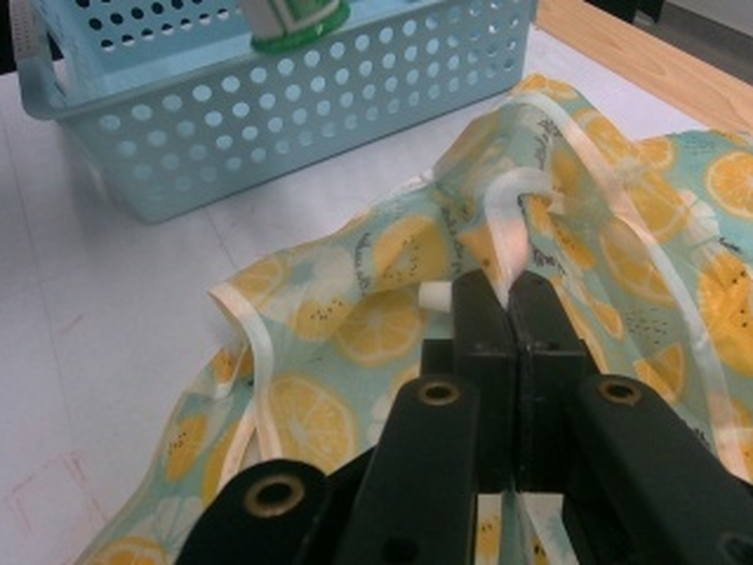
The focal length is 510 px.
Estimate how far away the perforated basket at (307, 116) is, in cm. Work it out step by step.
True size ≈ 23.0 cm
Edge pixels: (27, 111), (450, 111)
Size in pixels = 450 - 27 = 423 px
Distance from the camera = focal length * true size / size in pixels = 510 * 23.0 / 423 = 27.7 cm
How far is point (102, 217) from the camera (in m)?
0.304
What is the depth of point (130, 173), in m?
0.268
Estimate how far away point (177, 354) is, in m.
0.245
